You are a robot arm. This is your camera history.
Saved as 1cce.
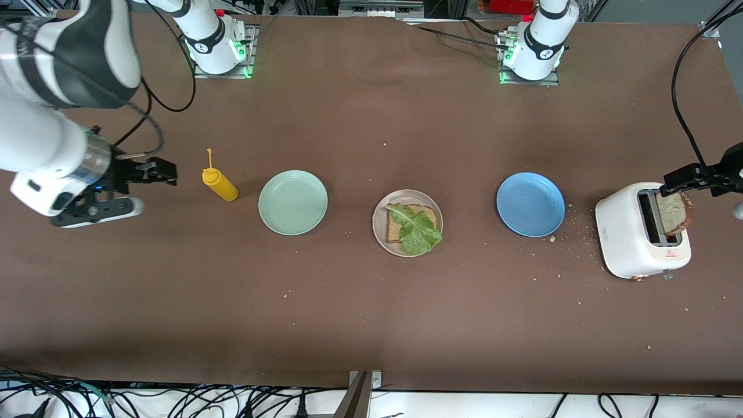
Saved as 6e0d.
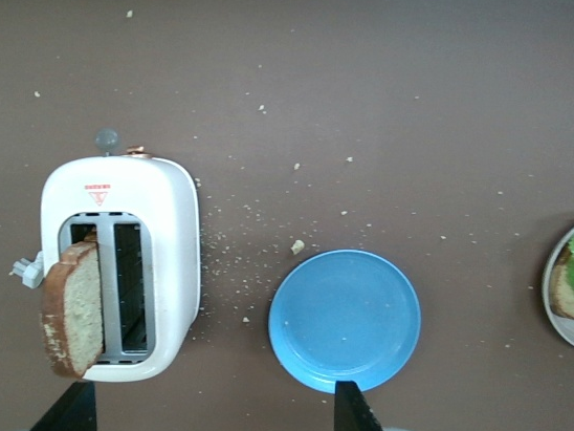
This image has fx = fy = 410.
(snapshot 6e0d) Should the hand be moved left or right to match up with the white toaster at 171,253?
Left
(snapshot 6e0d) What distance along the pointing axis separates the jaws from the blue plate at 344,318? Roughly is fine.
Around 378 millimeters
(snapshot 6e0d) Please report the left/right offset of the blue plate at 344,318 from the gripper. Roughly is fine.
Right 147 millimeters
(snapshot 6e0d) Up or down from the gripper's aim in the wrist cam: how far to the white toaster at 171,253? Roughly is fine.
Up 27 millimeters
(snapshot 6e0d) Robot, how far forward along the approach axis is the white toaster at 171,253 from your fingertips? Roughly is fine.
Around 223 millimeters
